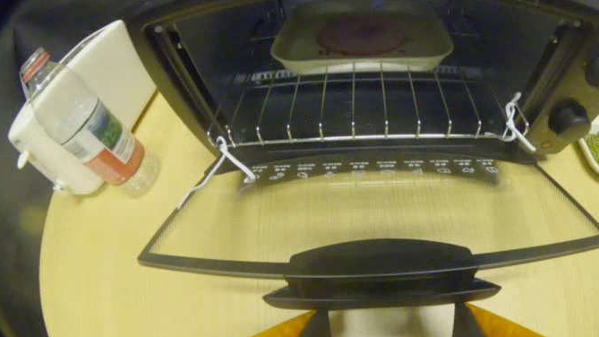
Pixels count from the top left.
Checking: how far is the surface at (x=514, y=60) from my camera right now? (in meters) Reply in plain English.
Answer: Relative to the camera, the surface at (x=514, y=60) sits at a depth of 0.166 meters.
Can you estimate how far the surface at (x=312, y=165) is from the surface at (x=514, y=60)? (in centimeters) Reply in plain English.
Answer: The Euclidean distance from the surface at (x=514, y=60) to the surface at (x=312, y=165) measures 20.8 centimeters.
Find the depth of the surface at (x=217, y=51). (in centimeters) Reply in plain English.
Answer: The surface at (x=217, y=51) has a depth from the camera of 21.5 centimeters.
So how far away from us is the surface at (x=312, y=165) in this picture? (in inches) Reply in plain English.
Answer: The depth of the surface at (x=312, y=165) is 10.5 inches.
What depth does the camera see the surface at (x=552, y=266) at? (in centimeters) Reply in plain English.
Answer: From the lens, the surface at (x=552, y=266) is about 15.9 centimeters away.
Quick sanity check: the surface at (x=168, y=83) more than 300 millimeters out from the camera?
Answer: no
